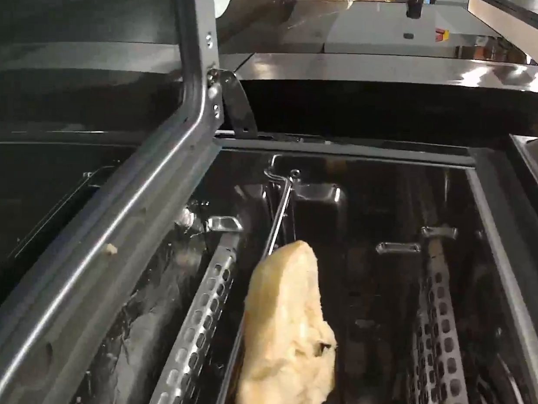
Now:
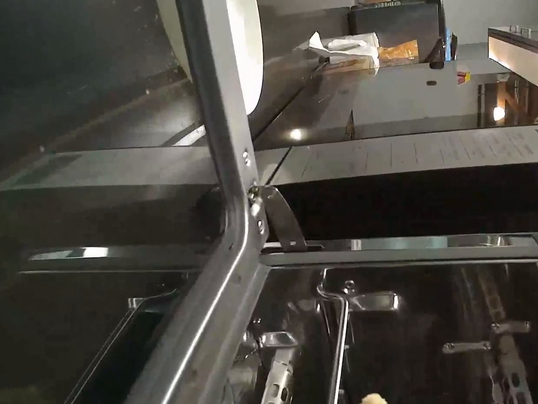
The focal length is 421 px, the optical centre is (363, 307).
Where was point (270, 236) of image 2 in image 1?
[225, 123]
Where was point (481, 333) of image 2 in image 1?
[412, 235]
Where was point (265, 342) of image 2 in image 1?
[211, 226]
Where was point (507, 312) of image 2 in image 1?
[438, 217]
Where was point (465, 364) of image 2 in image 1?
[398, 268]
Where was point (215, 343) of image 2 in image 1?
[165, 192]
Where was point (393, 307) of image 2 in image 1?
[334, 200]
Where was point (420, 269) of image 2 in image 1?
[362, 167]
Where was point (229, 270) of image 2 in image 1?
[182, 138]
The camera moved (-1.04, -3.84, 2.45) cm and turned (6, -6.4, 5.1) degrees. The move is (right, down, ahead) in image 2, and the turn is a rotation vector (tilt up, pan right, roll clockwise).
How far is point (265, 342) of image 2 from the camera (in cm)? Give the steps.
In image 1: (211, 226)
Lens distortion: small
Corrected for the turn = (211, 226) rotated by (-6, 6.4, -5.1) degrees = (260, 284)
Parallax in y = 284 - 342 = -58 px
Pixels from centre = 284 - 307 = -23 px
Depth = (focal length * move down - pixels from centre * move ahead) / parallax = (421 * (-3.84) - (-23) * 2.45) / (-58) = (-1616.64 - (-56.35)) / (-58) = -1560.29 / (-58) = 26.9 cm
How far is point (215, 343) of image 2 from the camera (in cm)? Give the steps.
In image 1: (165, 192)
Lens distortion: too large to triangulate
Estimated depth ≈ 16.9 cm
